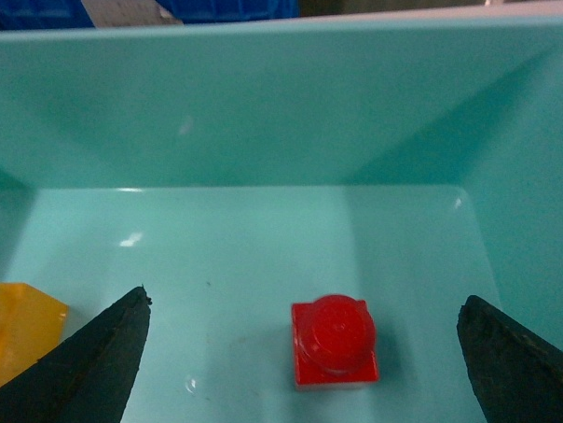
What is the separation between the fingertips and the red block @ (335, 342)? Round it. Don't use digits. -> Three centimetres.
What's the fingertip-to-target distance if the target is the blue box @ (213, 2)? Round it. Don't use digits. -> Thirty-four centimetres.
